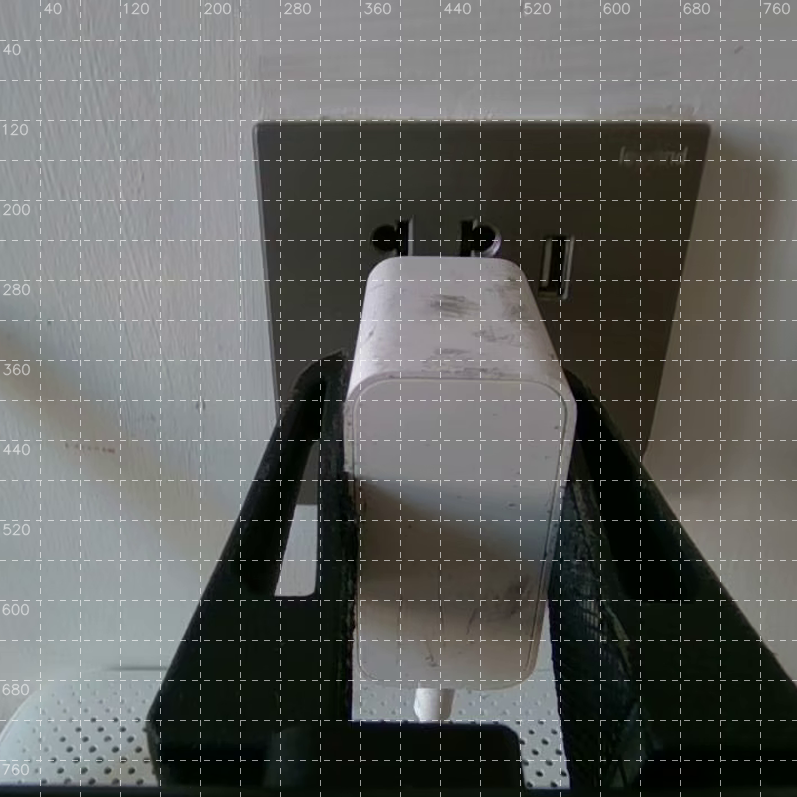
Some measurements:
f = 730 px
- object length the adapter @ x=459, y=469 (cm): 6.8
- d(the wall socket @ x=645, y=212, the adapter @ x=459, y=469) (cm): 7.7
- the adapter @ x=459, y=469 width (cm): 2.7
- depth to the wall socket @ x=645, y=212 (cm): 13.9
